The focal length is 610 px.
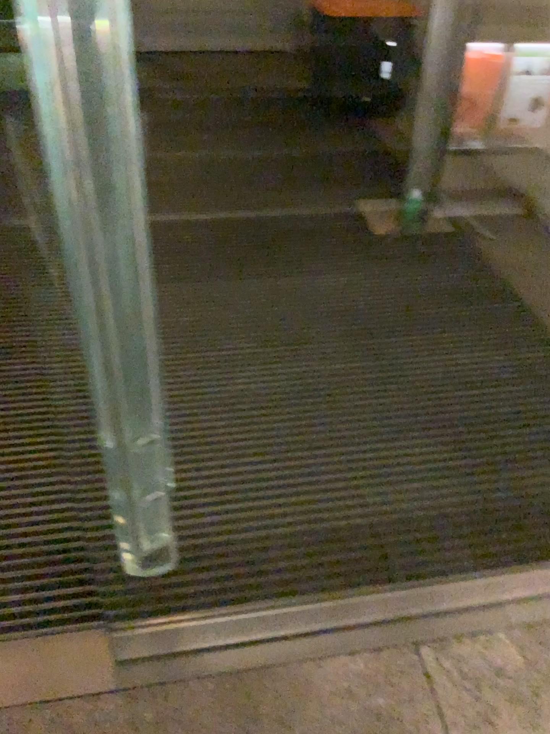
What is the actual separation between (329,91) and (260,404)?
3.00m

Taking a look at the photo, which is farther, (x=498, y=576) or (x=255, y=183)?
(x=255, y=183)

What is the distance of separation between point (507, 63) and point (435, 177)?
1.13 metres

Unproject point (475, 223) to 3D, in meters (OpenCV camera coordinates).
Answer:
(1.00, -0.67, 3.03)

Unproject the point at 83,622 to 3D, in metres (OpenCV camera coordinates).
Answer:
(-0.42, 0.58, 1.36)

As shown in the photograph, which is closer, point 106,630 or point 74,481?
point 106,630

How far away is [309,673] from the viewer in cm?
128

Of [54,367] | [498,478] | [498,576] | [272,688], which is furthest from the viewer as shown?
[54,367]

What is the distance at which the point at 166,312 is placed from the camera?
2338 mm

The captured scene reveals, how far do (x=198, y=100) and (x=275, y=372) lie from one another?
330 centimetres

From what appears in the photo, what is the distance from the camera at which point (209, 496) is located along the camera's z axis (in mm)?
1669

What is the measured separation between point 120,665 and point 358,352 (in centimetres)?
129

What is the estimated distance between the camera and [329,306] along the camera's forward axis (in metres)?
2.42

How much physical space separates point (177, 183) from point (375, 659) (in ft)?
8.75

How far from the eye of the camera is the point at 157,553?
3.45ft

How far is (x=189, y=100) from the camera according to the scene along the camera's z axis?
4645 millimetres

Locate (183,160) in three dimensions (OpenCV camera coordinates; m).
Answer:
(-0.53, -1.16, 3.60)

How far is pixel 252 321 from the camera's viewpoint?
7.60ft

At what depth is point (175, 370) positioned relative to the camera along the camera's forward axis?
2.08 m

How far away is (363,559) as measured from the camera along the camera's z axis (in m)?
1.52

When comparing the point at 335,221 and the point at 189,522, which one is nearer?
the point at 189,522

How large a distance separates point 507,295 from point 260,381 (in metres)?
1.17

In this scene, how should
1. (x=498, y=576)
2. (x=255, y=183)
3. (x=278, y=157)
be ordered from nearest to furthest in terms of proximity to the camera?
(x=498, y=576)
(x=255, y=183)
(x=278, y=157)
